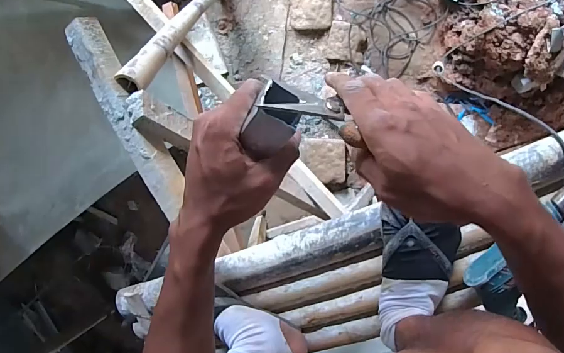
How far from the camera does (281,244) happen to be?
0.594m

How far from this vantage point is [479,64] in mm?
1557

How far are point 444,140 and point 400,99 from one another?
0.171 feet

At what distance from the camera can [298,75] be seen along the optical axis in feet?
6.369

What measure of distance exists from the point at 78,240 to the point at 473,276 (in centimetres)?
264.7

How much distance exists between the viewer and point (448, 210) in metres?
0.252

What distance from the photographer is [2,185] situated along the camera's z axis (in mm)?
876

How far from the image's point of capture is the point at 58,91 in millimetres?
1143

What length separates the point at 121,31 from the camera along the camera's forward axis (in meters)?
1.617

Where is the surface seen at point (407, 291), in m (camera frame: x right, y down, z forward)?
(0.168, 0.154, 0.483)

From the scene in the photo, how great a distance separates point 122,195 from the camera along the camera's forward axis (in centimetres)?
245.2

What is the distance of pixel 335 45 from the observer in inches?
70.91

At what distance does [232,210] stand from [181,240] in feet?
0.168

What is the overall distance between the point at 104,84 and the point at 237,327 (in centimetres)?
48.1

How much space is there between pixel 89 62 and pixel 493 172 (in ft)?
2.195

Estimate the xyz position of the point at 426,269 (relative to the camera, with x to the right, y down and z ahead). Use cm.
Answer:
(19.6, 12.6, 48.8)

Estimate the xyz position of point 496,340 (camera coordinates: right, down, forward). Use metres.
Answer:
(0.123, 0.094, 0.183)
